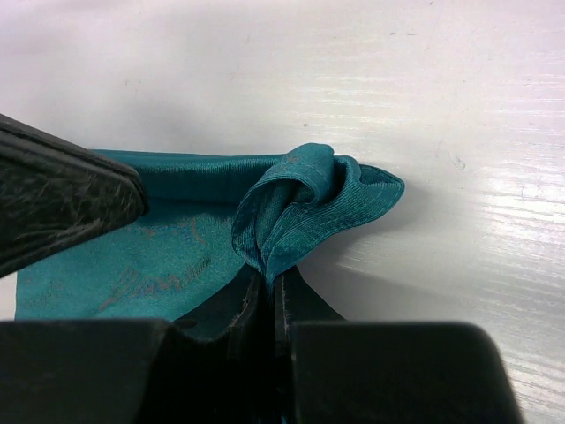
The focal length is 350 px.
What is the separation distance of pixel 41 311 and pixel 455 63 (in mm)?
244

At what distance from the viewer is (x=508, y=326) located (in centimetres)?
11.8

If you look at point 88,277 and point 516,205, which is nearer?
point 516,205

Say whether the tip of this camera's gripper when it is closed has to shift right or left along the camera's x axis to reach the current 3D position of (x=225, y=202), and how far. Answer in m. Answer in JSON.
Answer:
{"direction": "left", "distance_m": 0.021}

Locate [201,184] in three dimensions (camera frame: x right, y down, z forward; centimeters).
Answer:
(-3.6, -1.3, 15.3)

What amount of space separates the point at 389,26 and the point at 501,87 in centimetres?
4.8

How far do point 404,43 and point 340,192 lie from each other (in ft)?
0.221

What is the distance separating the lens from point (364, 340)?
3.3 cm

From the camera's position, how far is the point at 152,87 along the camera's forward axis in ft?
0.601

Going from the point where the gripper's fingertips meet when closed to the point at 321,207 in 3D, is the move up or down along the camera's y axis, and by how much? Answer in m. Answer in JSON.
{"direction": "up", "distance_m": 0.022}

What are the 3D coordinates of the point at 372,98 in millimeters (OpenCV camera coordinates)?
(35, -46, 138)

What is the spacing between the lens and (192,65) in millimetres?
173

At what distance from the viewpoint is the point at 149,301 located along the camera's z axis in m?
0.171

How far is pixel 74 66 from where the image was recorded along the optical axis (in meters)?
0.208

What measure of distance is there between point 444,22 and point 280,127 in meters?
0.074

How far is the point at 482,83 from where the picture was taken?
4.83 inches

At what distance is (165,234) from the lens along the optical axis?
168 mm

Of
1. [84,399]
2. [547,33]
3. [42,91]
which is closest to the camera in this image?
[84,399]

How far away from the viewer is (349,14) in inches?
5.61

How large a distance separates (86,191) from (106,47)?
0.465ft

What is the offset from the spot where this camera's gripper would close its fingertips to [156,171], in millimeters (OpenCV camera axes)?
(-51, -38, 5)

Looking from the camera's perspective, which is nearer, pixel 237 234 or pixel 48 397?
pixel 48 397

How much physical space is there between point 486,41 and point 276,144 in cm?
8.7

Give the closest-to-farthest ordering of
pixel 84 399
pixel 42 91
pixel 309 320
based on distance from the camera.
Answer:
1. pixel 84 399
2. pixel 309 320
3. pixel 42 91

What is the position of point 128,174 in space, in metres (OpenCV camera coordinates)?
(-0.050, -0.013, 0.111)

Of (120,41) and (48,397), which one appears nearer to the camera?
(48,397)

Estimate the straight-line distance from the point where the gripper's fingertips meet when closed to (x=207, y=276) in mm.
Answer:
33
